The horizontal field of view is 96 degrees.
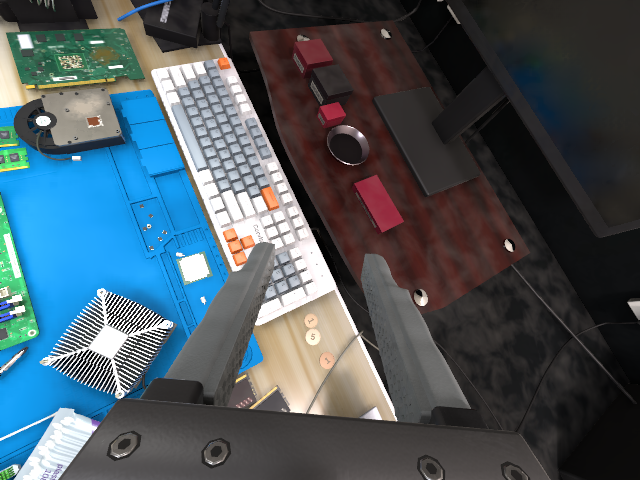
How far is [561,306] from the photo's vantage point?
717 mm

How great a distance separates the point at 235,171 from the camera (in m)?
0.434

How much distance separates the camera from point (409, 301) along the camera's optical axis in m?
0.121

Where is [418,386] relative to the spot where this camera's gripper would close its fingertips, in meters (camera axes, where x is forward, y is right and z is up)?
(-0.088, 0.028, -0.028)

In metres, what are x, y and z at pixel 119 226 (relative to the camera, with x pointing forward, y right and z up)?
(0.386, -0.268, 0.018)

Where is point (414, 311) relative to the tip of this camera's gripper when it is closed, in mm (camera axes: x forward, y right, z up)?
(-54, 38, -16)

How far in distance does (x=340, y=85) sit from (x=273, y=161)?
0.526ft

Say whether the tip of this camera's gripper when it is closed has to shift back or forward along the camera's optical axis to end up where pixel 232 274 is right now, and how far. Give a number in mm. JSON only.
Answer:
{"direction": "back", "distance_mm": 43}

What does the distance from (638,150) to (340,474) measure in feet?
1.397

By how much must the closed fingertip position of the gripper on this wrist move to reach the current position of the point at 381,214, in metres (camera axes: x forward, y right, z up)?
(0.266, 0.093, 0.051)

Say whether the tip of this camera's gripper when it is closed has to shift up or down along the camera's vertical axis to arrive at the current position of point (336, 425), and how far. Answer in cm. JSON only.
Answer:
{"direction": "down", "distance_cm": 2.3}

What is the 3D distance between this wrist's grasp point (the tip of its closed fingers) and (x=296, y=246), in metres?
0.269

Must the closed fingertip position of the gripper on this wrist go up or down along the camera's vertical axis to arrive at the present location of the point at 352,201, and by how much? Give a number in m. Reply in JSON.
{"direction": "up", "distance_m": 0.071}

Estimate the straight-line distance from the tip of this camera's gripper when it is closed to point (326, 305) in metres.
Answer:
0.290

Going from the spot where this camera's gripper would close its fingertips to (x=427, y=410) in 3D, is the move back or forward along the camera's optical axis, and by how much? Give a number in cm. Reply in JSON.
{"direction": "back", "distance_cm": 9.4}

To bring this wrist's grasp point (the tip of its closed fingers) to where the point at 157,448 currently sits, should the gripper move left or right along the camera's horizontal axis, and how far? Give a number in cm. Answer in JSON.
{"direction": "left", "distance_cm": 2.6}

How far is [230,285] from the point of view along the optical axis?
0.117 meters

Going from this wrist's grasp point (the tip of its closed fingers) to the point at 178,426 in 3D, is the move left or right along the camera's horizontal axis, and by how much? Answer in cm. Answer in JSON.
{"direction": "left", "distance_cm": 2.5}

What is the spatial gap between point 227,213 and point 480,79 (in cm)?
42.3

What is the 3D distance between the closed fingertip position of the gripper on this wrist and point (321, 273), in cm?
26.7
